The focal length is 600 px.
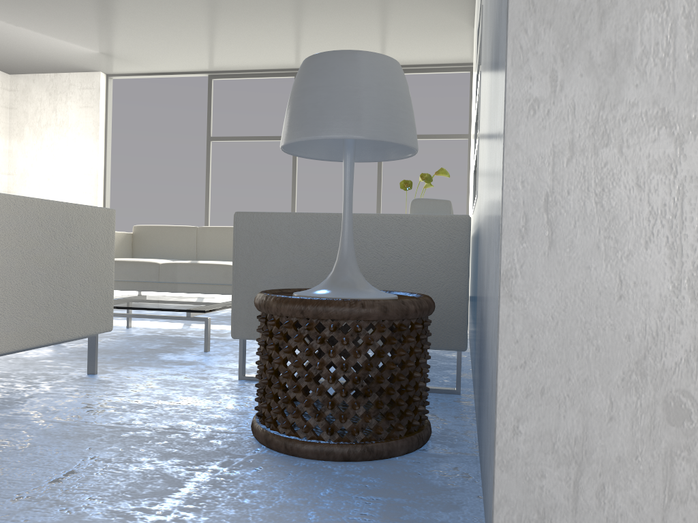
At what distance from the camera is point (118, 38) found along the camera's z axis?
5.87m

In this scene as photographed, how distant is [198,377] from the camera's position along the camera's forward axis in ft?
7.07

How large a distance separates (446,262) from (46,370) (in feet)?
4.93

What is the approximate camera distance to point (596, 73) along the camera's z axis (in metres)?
0.82

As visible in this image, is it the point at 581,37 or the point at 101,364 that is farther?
the point at 101,364

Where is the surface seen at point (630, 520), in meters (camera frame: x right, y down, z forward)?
(0.38, 0.35, 0.81)

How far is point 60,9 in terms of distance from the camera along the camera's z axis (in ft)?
17.0

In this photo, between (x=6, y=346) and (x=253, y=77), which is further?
(x=253, y=77)

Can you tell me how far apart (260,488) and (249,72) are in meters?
6.25

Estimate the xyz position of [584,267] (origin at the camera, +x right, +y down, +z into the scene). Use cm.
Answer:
(32, 1, 82)

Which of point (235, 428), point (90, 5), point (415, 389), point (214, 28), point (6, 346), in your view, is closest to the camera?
point (415, 389)

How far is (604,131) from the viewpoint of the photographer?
81cm

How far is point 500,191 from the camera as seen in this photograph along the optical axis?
86cm

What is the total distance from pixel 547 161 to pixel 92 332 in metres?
1.70

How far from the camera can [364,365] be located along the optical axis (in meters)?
1.33

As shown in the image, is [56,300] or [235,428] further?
[56,300]

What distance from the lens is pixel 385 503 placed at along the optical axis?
1100mm

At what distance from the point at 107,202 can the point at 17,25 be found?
7.08ft

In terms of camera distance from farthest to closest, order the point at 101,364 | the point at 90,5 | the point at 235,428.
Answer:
the point at 90,5
the point at 101,364
the point at 235,428

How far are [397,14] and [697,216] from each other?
477 cm

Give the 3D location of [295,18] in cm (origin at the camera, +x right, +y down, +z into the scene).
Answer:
(-47, -212, 526)

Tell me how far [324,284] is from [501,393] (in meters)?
0.72

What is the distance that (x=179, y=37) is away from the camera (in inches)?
228
